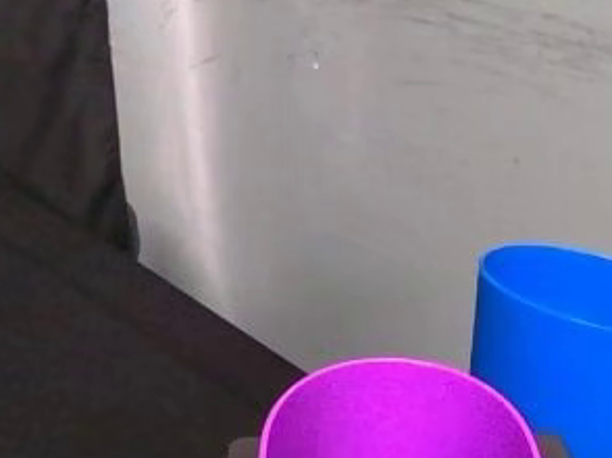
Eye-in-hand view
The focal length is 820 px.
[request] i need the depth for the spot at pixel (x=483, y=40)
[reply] 64.7cm
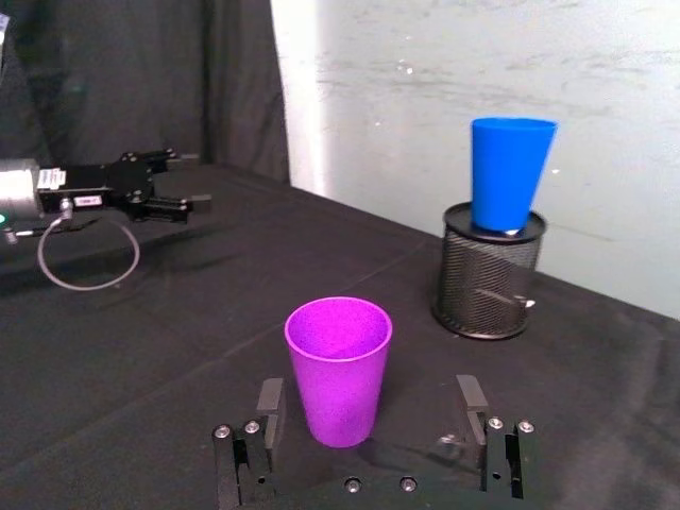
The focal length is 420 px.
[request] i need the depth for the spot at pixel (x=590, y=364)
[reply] 33.3cm
